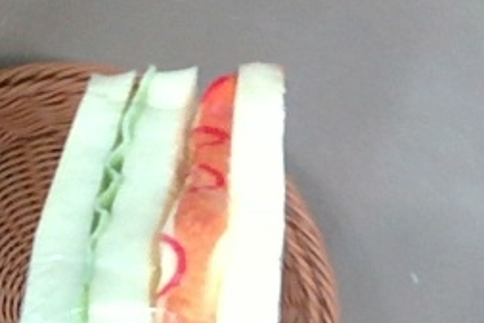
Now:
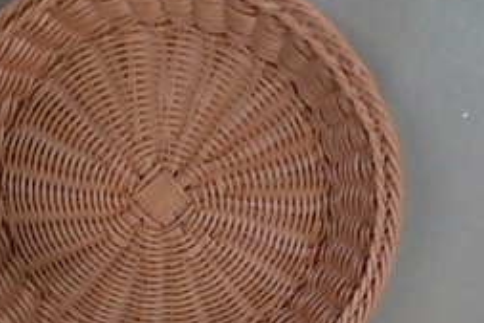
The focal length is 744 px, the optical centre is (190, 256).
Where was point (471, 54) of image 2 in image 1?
[429, 218]
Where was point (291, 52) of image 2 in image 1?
hidden
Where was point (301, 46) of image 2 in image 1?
hidden
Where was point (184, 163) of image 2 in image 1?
hidden
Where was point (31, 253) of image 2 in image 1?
out of view
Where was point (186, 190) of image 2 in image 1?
hidden
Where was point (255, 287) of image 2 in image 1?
out of view
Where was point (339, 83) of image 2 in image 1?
hidden
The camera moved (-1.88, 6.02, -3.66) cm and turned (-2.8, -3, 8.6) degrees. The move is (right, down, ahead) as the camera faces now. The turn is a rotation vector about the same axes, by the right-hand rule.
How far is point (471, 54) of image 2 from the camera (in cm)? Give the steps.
In image 1: (429, 218)
Lens distortion: small
Without the rotation = (429, 218) rotated by (2.8, 3, -8.6) degrees = (463, 141)
Shift in y = 141 - 54 = 87 px
Pixels from centre = 141 - 256 = -115 px
Depth = (focal length * move down - pixels from centre * move ahead) / shift = (744 * 6.02 - (-115) * (-3.66)) / 87 = (4478.88 - 420.9) / 87 = 4057.98 / 87 = 46.6 cm
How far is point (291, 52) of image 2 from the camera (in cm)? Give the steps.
In image 1: hidden, so can't triangulate
Depth by eye: about 43.5 cm
